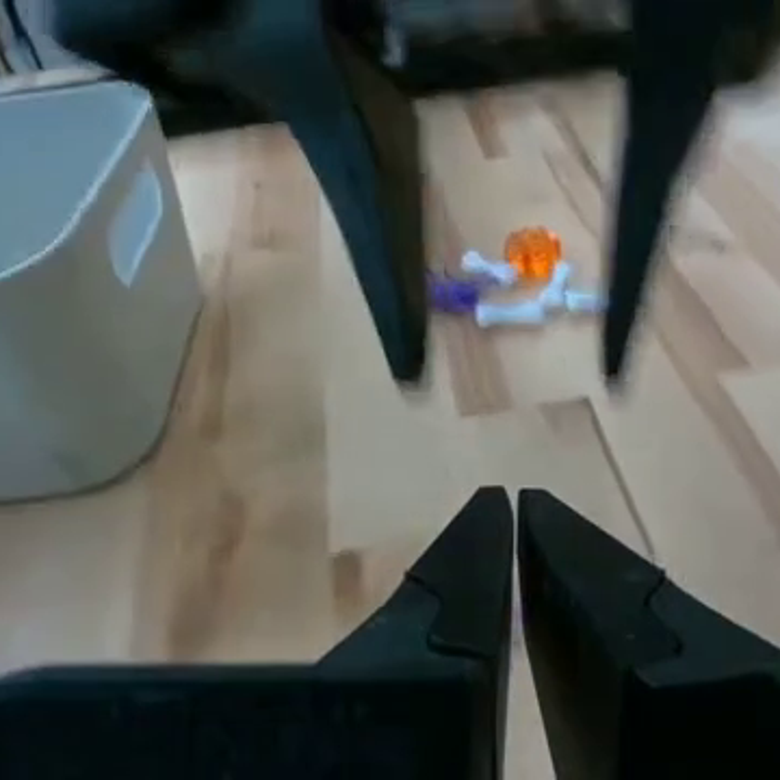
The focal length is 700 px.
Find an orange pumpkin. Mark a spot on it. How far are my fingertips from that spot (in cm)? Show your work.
Where the fingertips would meet: at (515, 519), depth ~ 11.0 cm
Orange pumpkin: at (534, 241), depth ~ 29.0 cm
Ahead = object depth - fingertip depth = 29.0 - 11.0 = 18.0 cm
Right of the fingertips ~ 2.4 cm
Down from the fingertips ~ -8.3 cm
Distance = sqrt(ahead**2 + right**2 + down**2) = sqrt(18.0**2 + 2.4**2 + (-8.3)**2) = 20.0 cm
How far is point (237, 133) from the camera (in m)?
0.42
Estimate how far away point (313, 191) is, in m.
0.36
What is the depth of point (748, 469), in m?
0.20
